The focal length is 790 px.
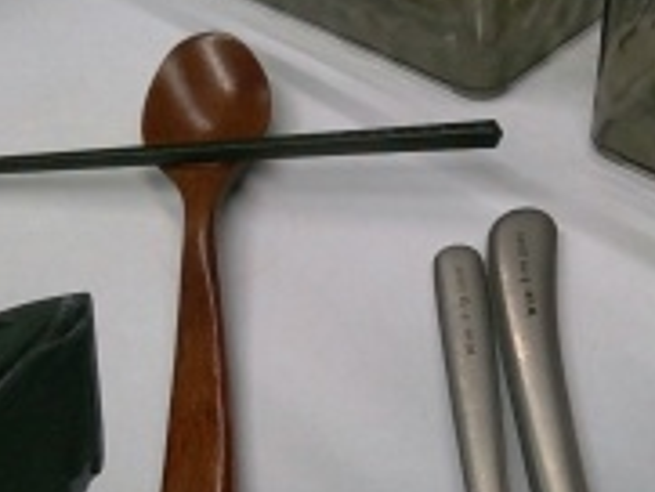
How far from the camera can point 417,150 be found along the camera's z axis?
219 millimetres

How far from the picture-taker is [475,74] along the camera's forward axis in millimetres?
249

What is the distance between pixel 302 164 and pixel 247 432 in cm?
9.5

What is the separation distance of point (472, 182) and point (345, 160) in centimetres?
4.0

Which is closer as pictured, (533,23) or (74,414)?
(74,414)

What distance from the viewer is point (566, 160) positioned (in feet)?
0.747

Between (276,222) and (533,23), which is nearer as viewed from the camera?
(276,222)

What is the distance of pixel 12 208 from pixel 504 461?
0.169 m

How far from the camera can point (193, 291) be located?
0.200m

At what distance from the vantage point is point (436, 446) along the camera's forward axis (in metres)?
0.168

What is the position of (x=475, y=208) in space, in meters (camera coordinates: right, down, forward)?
(0.042, -0.011, 0.219)

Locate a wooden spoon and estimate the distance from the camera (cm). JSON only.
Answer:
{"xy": [193, 356], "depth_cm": 18.7}

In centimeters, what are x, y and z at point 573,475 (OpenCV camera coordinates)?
(5.0, 4.7, 15.5)

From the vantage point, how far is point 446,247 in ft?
0.678

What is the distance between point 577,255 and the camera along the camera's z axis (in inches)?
7.92

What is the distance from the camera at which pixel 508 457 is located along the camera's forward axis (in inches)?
6.45

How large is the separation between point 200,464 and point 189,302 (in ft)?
0.149

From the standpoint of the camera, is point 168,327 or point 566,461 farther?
point 168,327
